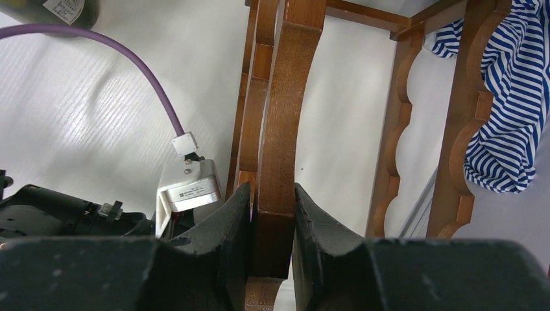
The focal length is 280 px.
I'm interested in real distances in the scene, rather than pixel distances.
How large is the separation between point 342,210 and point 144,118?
29.0cm

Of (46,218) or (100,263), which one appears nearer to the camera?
(100,263)

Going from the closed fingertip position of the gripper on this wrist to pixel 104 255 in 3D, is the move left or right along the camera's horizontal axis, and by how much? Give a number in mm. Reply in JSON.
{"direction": "left", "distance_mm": 18}

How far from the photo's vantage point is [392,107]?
388 millimetres

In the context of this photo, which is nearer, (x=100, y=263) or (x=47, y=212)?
(x=100, y=263)

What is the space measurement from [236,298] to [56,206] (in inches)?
8.24

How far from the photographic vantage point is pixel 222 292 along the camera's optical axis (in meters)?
0.067

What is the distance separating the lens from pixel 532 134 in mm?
390

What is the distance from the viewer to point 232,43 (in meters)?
0.349

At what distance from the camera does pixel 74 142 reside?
0.323 meters

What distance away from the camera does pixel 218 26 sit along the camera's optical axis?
1.128 ft

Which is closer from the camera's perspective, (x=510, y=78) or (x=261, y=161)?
(x=261, y=161)

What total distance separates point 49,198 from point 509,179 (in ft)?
1.739

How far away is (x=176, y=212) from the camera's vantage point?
0.229m

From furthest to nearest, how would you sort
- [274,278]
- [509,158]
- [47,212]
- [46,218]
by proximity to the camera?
[509,158], [47,212], [46,218], [274,278]

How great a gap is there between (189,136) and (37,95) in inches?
8.03

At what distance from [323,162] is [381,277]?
1.178 ft

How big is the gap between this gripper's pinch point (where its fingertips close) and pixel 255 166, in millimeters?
69

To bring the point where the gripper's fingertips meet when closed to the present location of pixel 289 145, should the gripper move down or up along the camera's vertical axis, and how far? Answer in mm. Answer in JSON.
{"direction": "up", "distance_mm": 21}

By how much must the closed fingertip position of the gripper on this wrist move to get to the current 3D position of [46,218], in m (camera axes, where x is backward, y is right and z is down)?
(-0.038, -0.152, 0.025)

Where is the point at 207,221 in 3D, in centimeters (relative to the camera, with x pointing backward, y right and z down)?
(-9.2, -2.2, 2.1)

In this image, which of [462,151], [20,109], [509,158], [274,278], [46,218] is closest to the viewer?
[274,278]

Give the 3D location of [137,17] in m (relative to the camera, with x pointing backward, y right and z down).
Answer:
(-0.325, -0.159, -0.162)

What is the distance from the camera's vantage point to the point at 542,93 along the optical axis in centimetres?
39.4

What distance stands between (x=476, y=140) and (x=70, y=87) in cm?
55.9

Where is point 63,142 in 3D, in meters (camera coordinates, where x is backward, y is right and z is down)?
(-0.321, -0.243, -0.017)

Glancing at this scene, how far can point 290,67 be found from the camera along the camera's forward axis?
112mm
